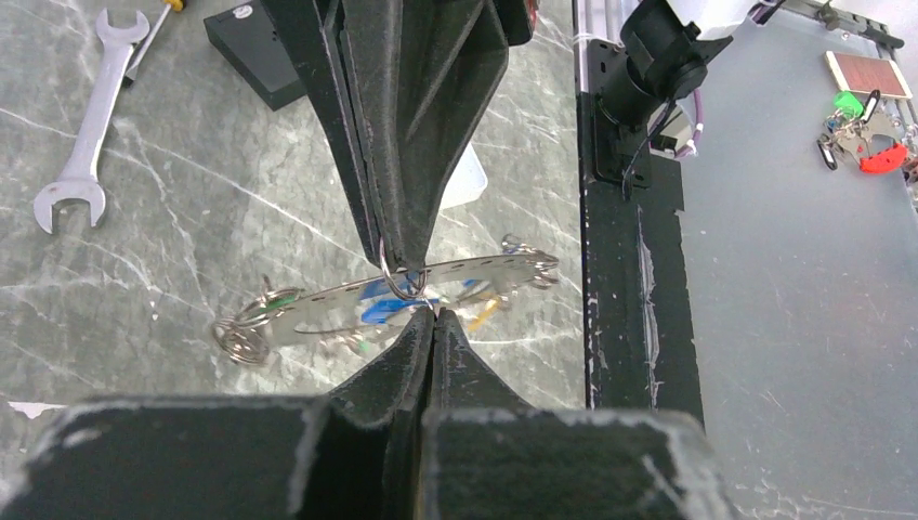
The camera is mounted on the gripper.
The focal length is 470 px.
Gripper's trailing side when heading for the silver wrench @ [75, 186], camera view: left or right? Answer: right
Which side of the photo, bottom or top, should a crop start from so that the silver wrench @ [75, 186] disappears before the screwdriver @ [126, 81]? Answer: bottom
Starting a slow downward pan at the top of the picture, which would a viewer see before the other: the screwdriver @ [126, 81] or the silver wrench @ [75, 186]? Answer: the screwdriver
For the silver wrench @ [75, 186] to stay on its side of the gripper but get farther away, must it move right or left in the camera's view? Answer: left
